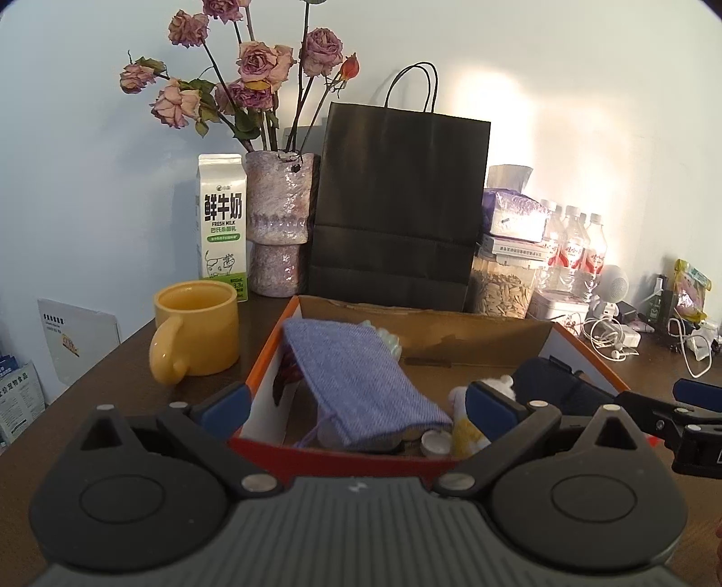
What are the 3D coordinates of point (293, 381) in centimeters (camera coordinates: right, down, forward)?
(-5.8, 7.1, 29.1)

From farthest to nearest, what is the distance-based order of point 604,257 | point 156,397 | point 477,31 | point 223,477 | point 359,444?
point 604,257 → point 477,31 → point 156,397 → point 359,444 → point 223,477

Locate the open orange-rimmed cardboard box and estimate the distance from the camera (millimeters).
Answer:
(266,348), 259 millimeters

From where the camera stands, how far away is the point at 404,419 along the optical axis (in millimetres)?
211

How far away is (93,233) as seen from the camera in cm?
66.1

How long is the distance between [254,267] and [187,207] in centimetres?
24.0

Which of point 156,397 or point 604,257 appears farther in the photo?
point 604,257

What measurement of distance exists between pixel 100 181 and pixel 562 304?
104.1cm

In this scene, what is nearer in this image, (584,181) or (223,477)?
(223,477)

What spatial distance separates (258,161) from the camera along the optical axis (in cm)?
47.4

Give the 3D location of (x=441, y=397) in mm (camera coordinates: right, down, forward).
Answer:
(89, 102, 340)

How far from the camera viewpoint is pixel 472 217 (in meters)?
0.49

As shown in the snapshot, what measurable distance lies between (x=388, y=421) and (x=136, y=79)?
0.60 metres

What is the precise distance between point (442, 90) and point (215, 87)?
412 millimetres

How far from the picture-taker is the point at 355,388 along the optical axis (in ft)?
0.76

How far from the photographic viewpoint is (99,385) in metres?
0.27

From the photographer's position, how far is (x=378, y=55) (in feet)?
1.65

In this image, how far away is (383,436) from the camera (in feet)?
0.65
